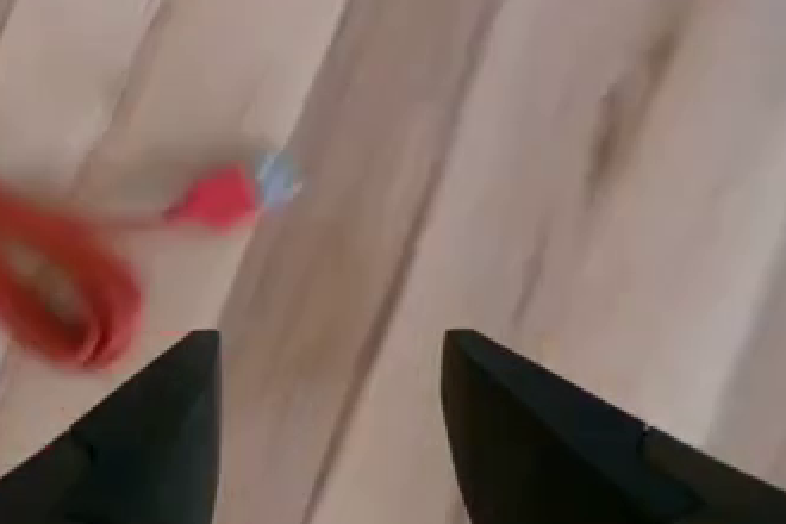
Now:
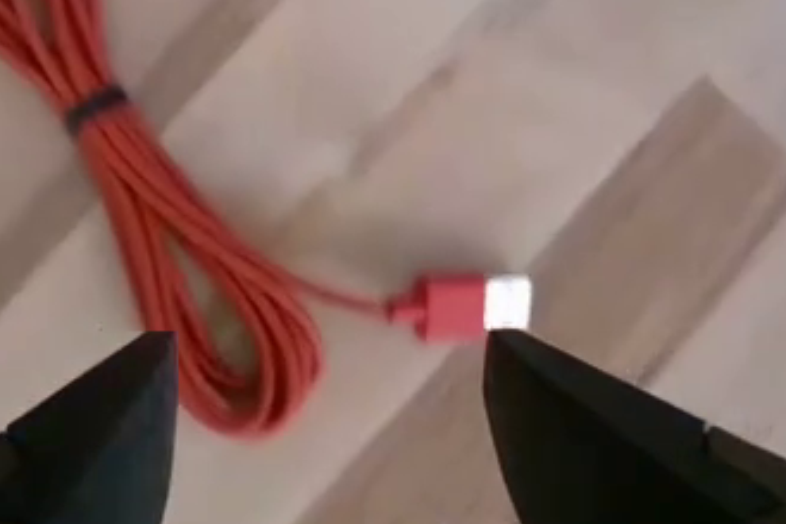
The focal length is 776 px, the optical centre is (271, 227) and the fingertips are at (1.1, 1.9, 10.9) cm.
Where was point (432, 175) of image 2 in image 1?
[183, 95]
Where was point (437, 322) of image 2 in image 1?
[224, 211]
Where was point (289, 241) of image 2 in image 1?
[83, 196]
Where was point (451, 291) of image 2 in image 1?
[220, 186]
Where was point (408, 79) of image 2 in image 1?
[138, 29]
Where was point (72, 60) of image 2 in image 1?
out of view
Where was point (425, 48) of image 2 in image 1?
[142, 0]
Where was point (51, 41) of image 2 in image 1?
out of view
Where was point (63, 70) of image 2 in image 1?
out of view
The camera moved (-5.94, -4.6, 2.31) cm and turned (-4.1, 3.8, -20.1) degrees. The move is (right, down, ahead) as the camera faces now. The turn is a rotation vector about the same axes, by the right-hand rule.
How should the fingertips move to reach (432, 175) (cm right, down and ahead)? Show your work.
Match in image 1: (183, 95)
Lens distortion: small
Corrected for the turn = (183, 95) rotated by (4.1, -3.8, 20.1) degrees = (192, 5)
Disparity in x = 192 - 432 = -240 px
Pixels from centre = 192 - 271 = -79 px
Depth = (focal length * move right - pixels from centre * move ahead) / disparity = (776 * (-5.94) - (-79) * 2.31) / (-240) = (-4609.44 - (-182.49)) / (-240) = -4426.95 / (-240) = 18.4 cm
Right of the camera = (x - centre x) * depth / focal length = (432 - 271) * 18.4 / 776 = 3.8 cm
Down from the camera = (y - centre y) * depth / focal length = (175 - 227) * 18.4 / 776 = -1.2 cm
From the fingertips = (right, down, depth) - fingertips = (3.8, -1.2, 18.4) - (1.1, 1.9, 10.9) = (2.7, -3.1, 7.5) cm
Between the fingers? no
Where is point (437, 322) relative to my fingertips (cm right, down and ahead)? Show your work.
Match in image 1: (224, 211)
Lens distortion: small
Corrected for the turn = (224, 211) rotated by (4.1, -3.8, 20.1) degrees = (191, 132)
Disparity in x = 191 - 437 = -246 px
Pixels from centre = 191 - 271 = -80 px
Depth = (focal length * move right - pixels from centre * move ahead) / disparity = (776 * (-5.94) - (-80) * 2.31) / (-246) = (-4609.44 - (-184.8)) / (-246) = -4424.64 / (-246) = 18.0 cm
Right of the camera = (x - centre x) * depth / focal length = (437 - 271) * 18.0 / 776 = 3.9 cm
Down from the camera = (y - centre y) * depth / focal length = (322 - 227) * 18.0 / 776 = 2.2 cm
From the fingertips = (right, down, depth) - fingertips = (3.9, 2.2, 18.0) - (1.1, 1.9, 10.9) = (2.8, 0.3, 7.1) cm
Between the fingers? no
